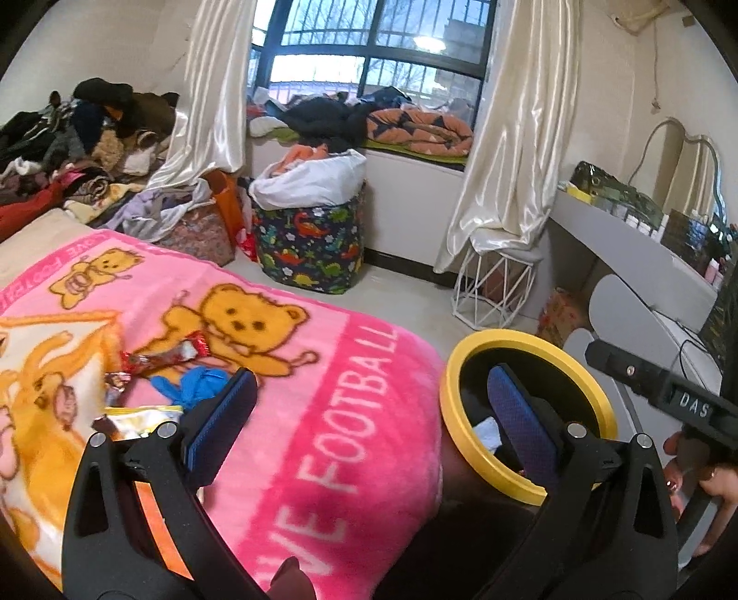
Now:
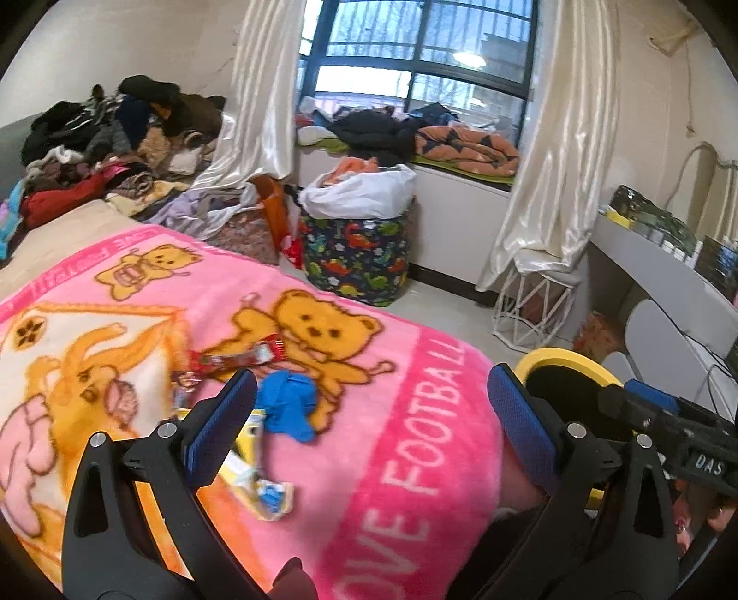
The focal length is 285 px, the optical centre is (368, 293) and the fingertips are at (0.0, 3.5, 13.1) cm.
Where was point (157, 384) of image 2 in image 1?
[93, 386]
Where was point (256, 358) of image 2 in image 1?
[181, 355]
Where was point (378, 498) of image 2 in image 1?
[292, 494]
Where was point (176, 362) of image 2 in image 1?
[110, 363]
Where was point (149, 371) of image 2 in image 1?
[87, 375]
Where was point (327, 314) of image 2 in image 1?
[253, 306]
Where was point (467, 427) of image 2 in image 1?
[393, 418]
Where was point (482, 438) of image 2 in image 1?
[412, 430]
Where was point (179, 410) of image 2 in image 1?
[108, 409]
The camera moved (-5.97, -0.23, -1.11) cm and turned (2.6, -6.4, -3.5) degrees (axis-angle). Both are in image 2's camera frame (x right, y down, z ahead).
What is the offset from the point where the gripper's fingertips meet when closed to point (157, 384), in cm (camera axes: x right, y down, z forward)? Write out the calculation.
Match in image 1: (93, 386)
Lens distortion: too large to triangulate
Depth by eye ~ 21.2 cm
Right of the camera ~ -20.8 cm
Down from the camera ~ 9.0 cm
From the fingertips = (right, down, depth) - fingertips = (-20.8, 9.0, 21.2) - (0.0, 3.5, 13.1) = (-20.8, 5.5, 8.1) cm
Between the fingers? no
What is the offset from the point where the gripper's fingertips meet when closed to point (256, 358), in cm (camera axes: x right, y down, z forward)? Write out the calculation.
Match in image 1: (181, 355)
Lens distortion: too large to triangulate
Depth by eye ~ 29.5 cm
Right of the camera ~ -12.6 cm
Down from the camera ~ 7.2 cm
From the fingertips = (right, down, depth) - fingertips = (-12.6, 7.2, 29.5) - (0.0, 3.5, 13.1) = (-12.6, 3.7, 16.4) cm
Between the fingers? no
